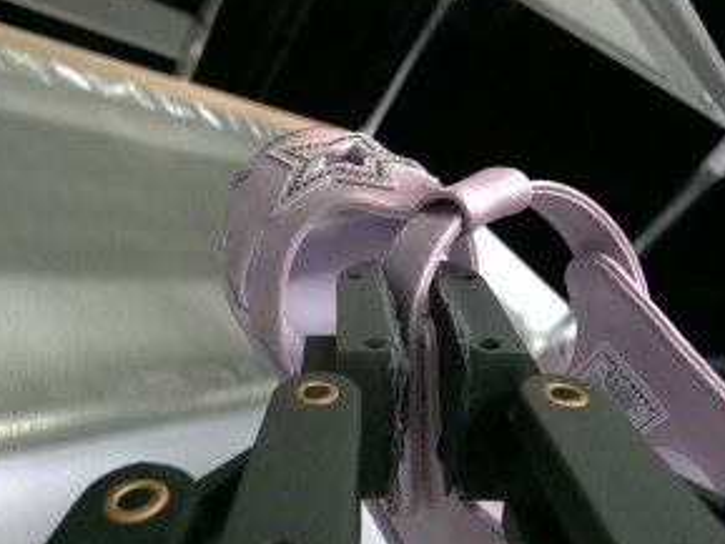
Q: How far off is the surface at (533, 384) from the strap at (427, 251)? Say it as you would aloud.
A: Thirty-three millimetres.
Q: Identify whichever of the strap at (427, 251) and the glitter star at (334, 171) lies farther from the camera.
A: The glitter star.
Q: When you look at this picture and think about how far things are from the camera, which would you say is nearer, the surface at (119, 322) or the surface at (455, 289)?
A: The surface at (455, 289).
